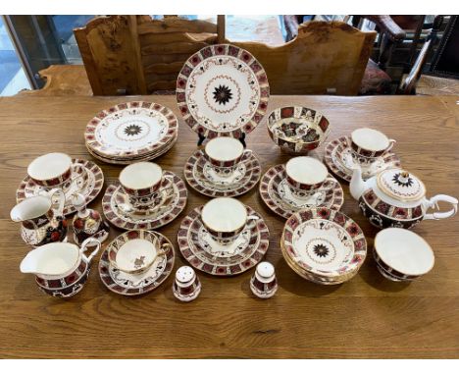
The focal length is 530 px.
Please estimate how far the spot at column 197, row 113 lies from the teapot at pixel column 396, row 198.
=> roughly 18.2 in
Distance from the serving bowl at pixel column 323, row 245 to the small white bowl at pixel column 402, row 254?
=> roughly 5.6 in
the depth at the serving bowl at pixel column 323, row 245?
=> roughly 37.7 in
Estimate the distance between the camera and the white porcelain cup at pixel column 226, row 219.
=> roughly 38.5 in
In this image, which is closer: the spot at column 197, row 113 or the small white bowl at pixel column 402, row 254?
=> the small white bowl at pixel column 402, row 254
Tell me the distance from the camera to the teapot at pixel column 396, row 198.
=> roughly 37.8 in
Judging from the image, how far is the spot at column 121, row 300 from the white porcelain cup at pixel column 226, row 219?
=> roughly 9.3 in
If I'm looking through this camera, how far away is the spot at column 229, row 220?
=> roughly 38.4 in
